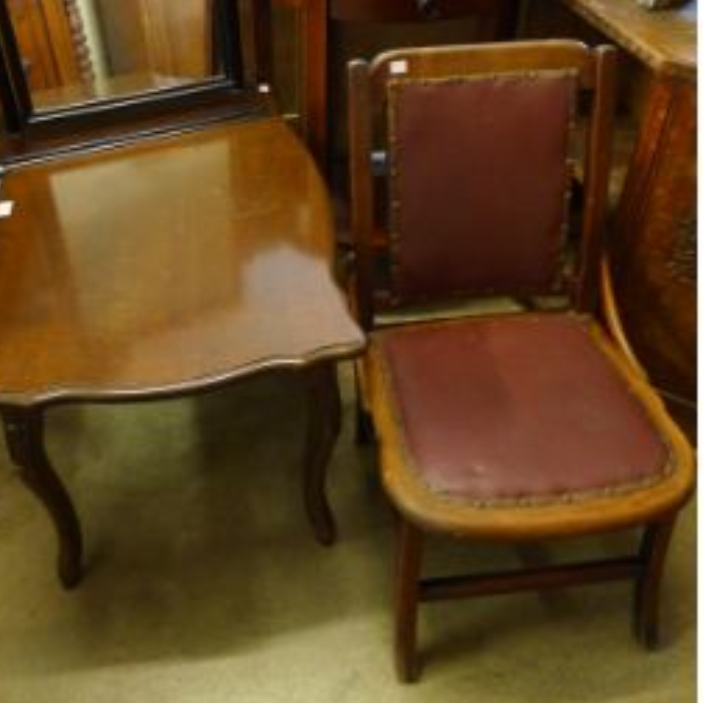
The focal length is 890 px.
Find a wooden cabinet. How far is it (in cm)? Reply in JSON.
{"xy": [654, 157], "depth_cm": 131.4}
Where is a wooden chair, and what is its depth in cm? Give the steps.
Location: (511, 369)
Endpoints: (461, 51), (545, 587)
Size in pixels = √((545 − 461)² + (587 − 51)²) = 543 px
Actual size ≈ 71.5 cm
Depth = focal length × actual size / size in pixels = 890 × 71.5 / 543 = 117.2 cm
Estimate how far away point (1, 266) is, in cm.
118.5
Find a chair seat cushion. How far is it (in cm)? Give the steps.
Location: (520, 411)
Endpoints: (380, 364), (670, 456)
Size in pixels = √((670 − 380)² + (456 − 364)²) = 304 px
Actual size ≈ 38.6 cm
Depth = focal length × actual size / size in pixels = 890 × 38.6 / 304 = 113.0 cm
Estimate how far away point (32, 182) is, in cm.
134.6
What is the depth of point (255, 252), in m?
1.183
